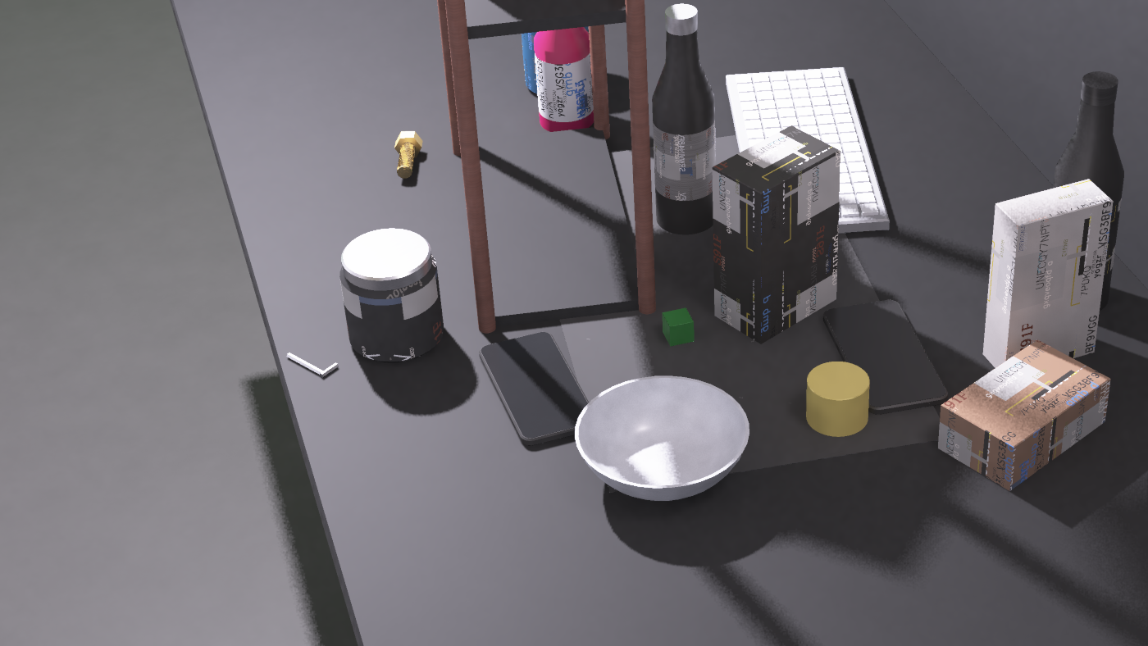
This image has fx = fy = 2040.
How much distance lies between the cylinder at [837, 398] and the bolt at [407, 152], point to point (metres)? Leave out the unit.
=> 0.61
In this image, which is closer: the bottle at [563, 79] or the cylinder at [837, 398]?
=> cylinder
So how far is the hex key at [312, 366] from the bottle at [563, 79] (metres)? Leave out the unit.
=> 0.46
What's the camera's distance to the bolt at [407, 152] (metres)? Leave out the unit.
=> 2.13
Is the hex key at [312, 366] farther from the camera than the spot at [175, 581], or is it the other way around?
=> spot at [175, 581]
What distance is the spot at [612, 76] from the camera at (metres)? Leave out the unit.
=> 2.27
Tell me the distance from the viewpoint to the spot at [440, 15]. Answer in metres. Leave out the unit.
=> 2.05
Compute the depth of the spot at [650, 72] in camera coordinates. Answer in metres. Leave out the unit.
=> 2.27
